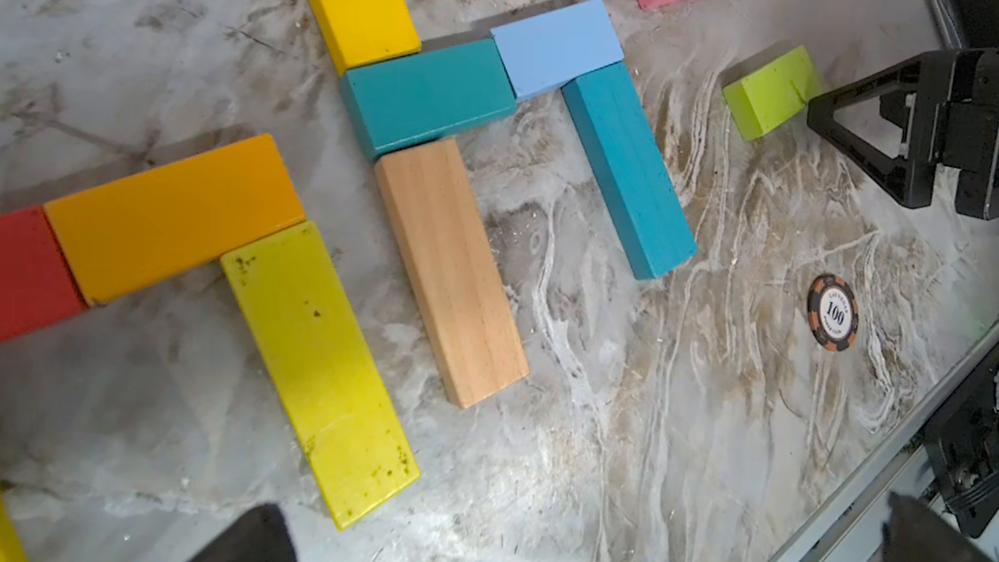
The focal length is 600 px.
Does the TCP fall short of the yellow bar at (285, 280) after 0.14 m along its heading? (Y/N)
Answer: N
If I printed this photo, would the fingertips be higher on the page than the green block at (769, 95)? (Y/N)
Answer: N.
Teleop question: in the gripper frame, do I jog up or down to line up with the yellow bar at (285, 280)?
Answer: Move the gripper down.
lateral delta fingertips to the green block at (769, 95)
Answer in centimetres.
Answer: Roughly 9.9 cm to the right.
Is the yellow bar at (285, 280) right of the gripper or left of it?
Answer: It's left for the yellow bar at (285, 280).
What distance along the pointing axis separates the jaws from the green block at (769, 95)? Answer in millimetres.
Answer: The green block at (769, 95) is 246 mm ahead.
